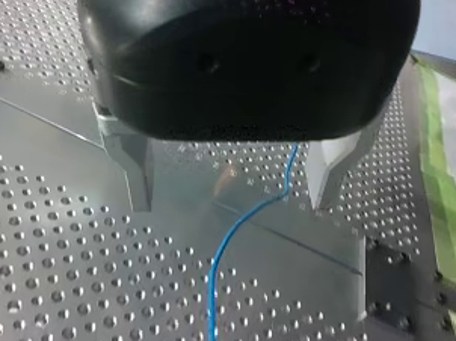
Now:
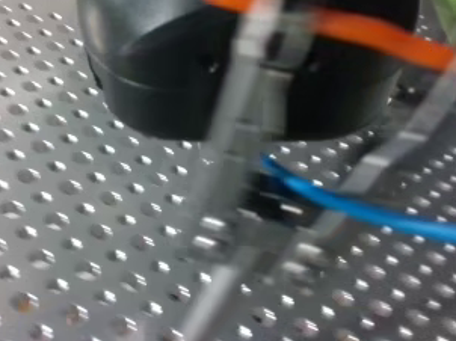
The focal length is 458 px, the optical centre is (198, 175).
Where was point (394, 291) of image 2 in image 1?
out of view
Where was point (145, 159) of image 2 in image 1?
out of view
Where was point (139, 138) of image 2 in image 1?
[145, 330]
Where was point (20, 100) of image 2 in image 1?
[61, 285]
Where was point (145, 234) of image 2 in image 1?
out of view
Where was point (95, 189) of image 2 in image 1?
out of view
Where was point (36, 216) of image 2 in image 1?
out of view
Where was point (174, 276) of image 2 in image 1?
out of view
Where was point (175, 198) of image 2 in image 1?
out of view
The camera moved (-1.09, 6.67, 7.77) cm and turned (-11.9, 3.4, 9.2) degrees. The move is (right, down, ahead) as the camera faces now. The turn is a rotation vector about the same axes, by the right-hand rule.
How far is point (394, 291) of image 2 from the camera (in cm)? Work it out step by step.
In image 1: out of view, so can't triangulate
Depth by eye ≈ 23.5 cm
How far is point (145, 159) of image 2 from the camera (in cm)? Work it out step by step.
In image 1: out of view, so can't triangulate
Depth by eye ≈ 24.9 cm
